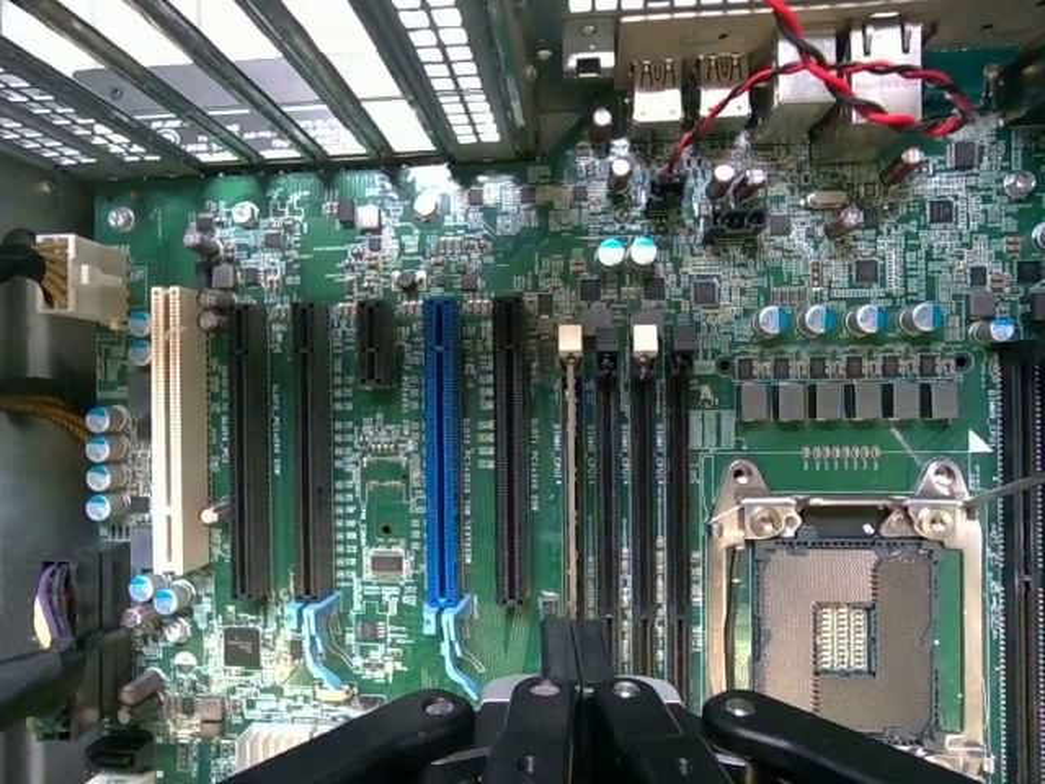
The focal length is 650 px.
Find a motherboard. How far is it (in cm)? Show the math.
Position in the image: (454, 407)
Edges: (126, 450), (1004, 449)
Size in pixels = sqrt((1004 - 126)^2 + (450 - 449)^2) = 878 px
Physical size ≈ 26.6 cm
Distance from the camera = focal length * physical size / size in pixels = 650 * 26.6 / 878 = 19.7 cm
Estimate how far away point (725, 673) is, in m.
0.188
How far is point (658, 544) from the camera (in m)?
0.190
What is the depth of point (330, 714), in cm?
20.0
